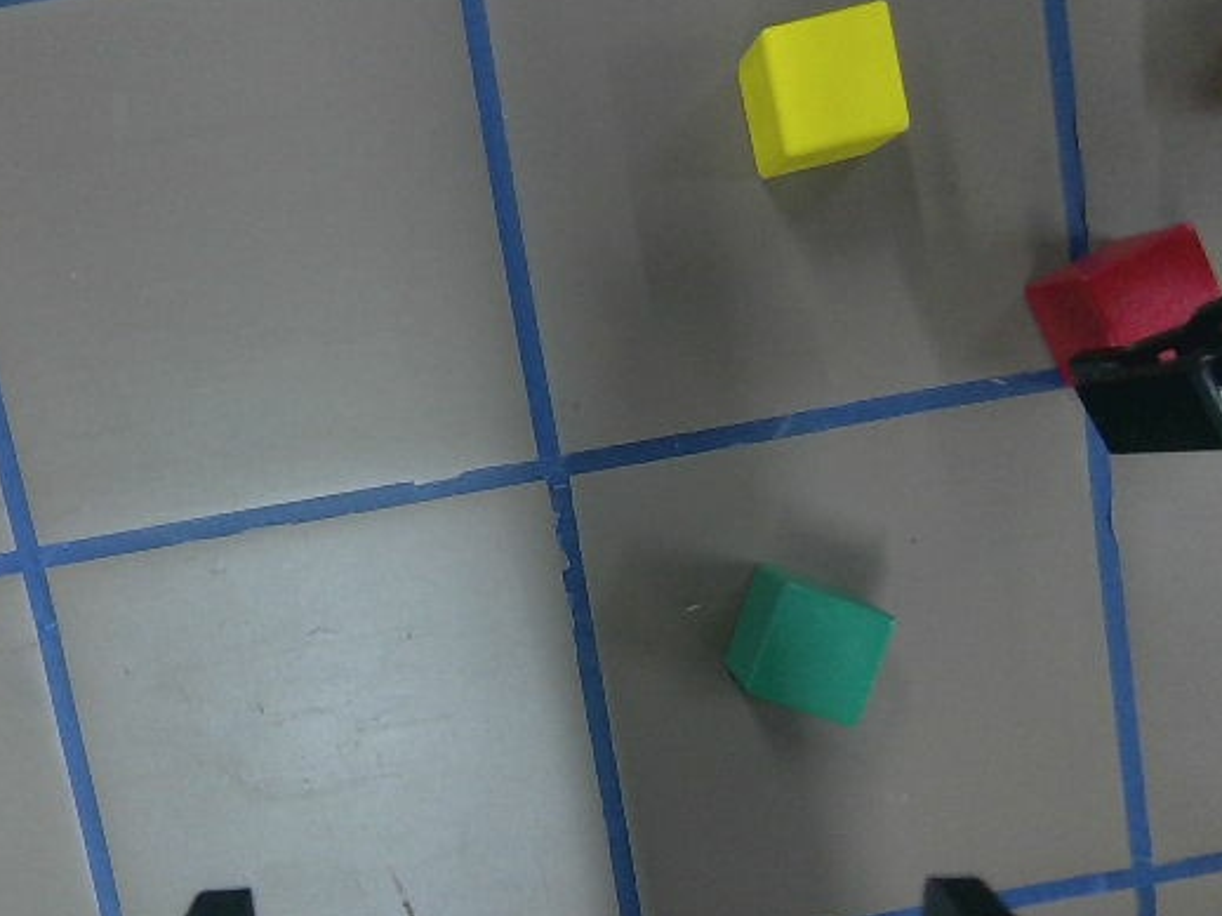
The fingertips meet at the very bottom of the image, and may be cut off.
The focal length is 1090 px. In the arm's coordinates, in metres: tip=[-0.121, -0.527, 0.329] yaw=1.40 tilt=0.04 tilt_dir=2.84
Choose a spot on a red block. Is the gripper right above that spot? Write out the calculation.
Red block: pixel (1140, 286)
Spot straight below the gripper: (526, 585)
Error right in the image: about 0.243 m
Error up in the image: about 0.120 m
Image right, in the arm's axes = (cos(yaw), sin(yaw)) = (cos(1.40), sin(1.40)) = (0.170, 0.985)
Image up, in the arm's axes = (-sin(yaw), cos(yaw)) = (-0.985, 0.170)
Move = error right * image right + error up * image up = 0.243 * (0.170, 0.985) + 0.120 * (-0.985, 0.170) = (-0.077, 0.260) m
Target = tip + move = (-0.121, -0.527) + (-0.077, 0.260) = (-0.198, -0.267) m
Distance to move = sqrt((-0.077)^2 + 0.260^2) = 0.271 m
Lined up (within 0.02 m)? 0.271 >= 0.02, so no
